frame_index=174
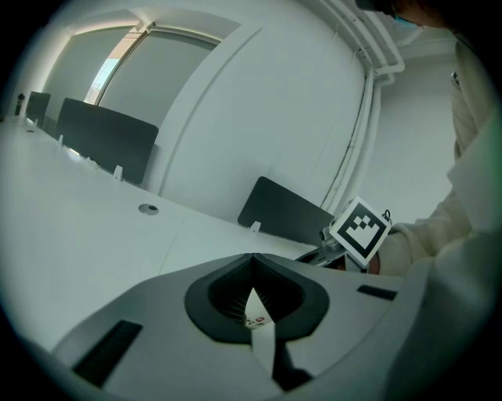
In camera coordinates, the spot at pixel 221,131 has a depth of 49.8 centimeters.
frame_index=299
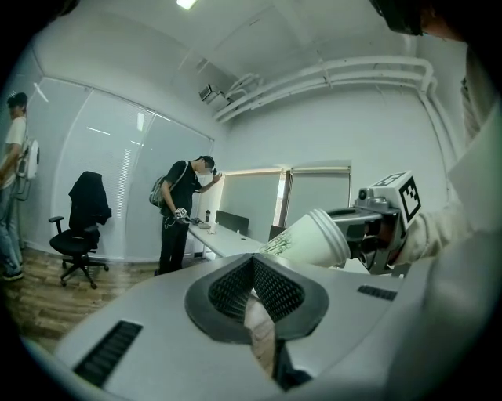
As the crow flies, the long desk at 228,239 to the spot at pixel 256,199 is 73.3 centimeters.
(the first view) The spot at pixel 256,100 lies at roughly 49.5 centimeters from the camera.
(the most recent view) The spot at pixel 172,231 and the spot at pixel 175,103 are 216.5 centimeters apart.
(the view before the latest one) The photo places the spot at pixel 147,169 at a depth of 41.9 centimeters.
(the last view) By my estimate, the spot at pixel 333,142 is 108.6 centimeters from the camera.
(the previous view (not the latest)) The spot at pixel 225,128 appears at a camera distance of 50.1 centimeters.
